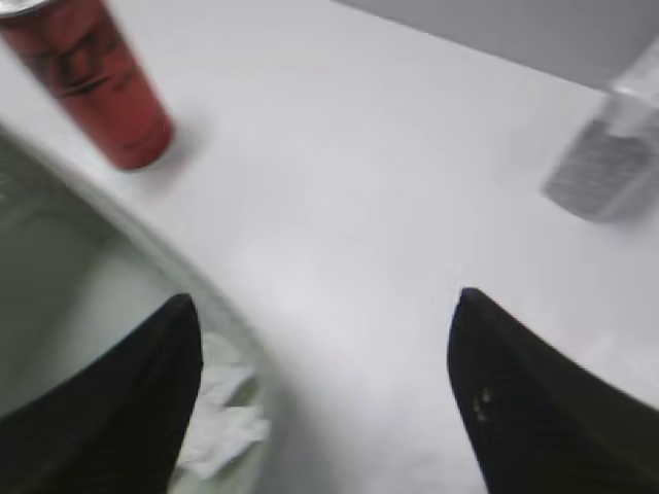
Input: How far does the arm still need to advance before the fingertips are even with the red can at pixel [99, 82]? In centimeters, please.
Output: 16.8
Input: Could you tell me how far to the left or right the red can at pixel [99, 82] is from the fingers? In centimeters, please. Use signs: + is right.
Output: -11.1
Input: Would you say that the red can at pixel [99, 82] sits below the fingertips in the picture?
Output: no
